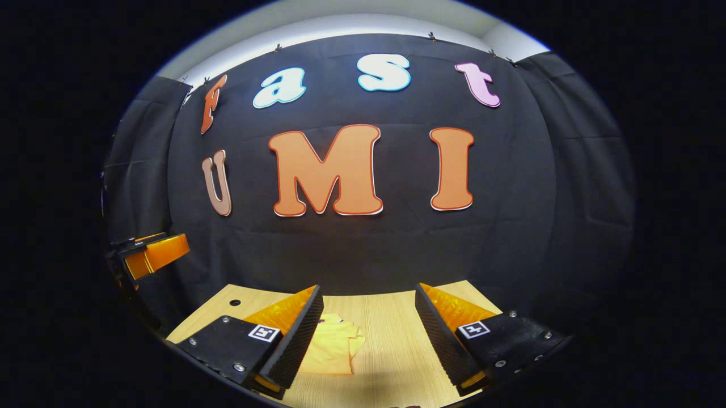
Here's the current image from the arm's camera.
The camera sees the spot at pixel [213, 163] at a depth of 53.4 cm.
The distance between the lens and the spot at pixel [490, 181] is 51.8 cm.
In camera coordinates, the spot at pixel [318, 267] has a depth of 59.2 cm.
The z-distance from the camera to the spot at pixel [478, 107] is 46.0 cm.
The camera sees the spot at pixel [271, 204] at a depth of 54.0 cm.
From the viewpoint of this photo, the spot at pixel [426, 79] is 44.4 cm away.
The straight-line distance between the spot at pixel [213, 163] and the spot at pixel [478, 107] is 104.5 cm.
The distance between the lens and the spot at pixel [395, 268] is 59.3 cm.
